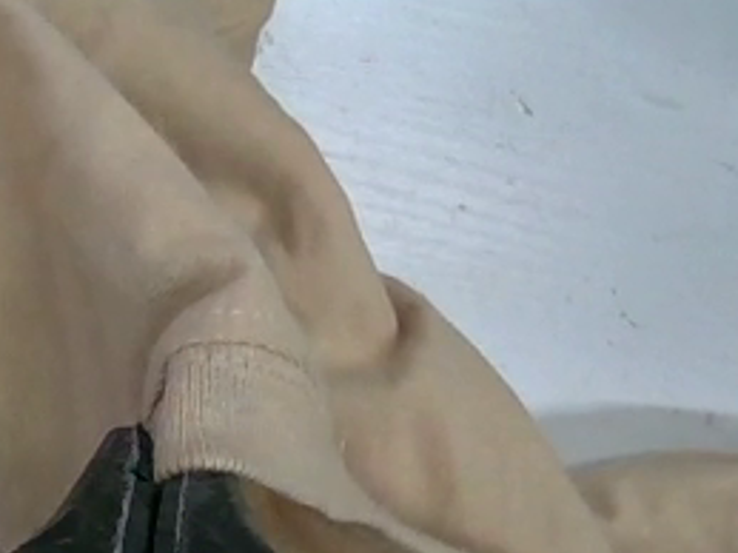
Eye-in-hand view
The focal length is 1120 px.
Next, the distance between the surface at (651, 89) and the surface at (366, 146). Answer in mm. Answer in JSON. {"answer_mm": 76}
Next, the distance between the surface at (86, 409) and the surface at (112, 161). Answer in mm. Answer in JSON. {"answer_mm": 38}
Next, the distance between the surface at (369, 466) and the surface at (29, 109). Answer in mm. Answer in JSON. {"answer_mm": 91}
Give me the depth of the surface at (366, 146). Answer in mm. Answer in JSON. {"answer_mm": 259}
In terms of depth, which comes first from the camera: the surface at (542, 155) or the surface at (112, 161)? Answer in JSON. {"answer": "surface at (112, 161)"}
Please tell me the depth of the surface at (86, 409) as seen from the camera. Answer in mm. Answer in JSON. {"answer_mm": 166}
